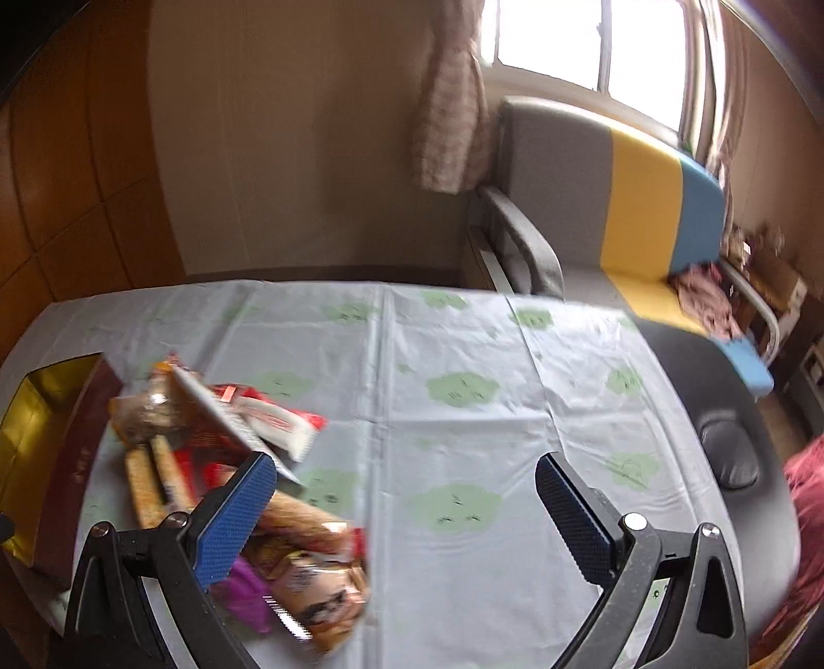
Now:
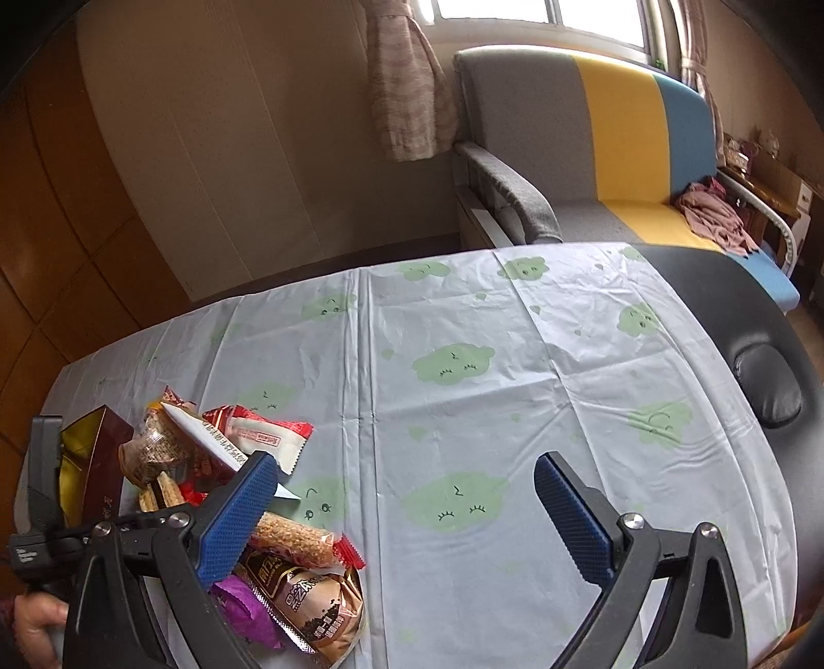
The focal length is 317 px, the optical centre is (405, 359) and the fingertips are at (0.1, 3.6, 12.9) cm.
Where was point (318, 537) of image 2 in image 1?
[332, 522]
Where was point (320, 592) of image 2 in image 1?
[325, 577]
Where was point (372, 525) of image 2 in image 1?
[375, 521]
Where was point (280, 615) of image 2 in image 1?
[276, 599]
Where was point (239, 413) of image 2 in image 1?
[252, 394]
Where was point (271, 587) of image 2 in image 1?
[273, 569]
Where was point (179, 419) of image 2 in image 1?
[189, 385]
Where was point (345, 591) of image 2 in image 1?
[354, 578]
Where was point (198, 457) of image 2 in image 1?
[199, 428]
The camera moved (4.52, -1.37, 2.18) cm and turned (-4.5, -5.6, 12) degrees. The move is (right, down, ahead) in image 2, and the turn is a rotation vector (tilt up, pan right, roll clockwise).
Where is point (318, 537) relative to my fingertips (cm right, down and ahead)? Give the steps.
In image 1: (332, 522)
Lens distortion: too large to triangulate
Estimated depth: about 15.9 cm
Right of the camera: about -5.0 cm
Down from the camera: about 10.4 cm
Offset = (right, down, depth) - fingertips = (-5.0, 10.4, 15.9) - (0.1, 3.6, 12.9) = (-5.1, 6.8, 3.0) cm
Would closing now pinch that exact spot? no
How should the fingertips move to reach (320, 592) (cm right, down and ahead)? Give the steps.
In image 1: (325, 577)
Lens distortion: too large to triangulate
Estimated depth: about 14.2 cm
Right of the camera: about -4.9 cm
Down from the camera: about 13.5 cm
Offset = (right, down, depth) - fingertips = (-4.9, 13.5, 14.2) - (0.1, 3.6, 12.9) = (-5.0, 9.9, 1.3) cm
Would closing now pinch that exact spot? no
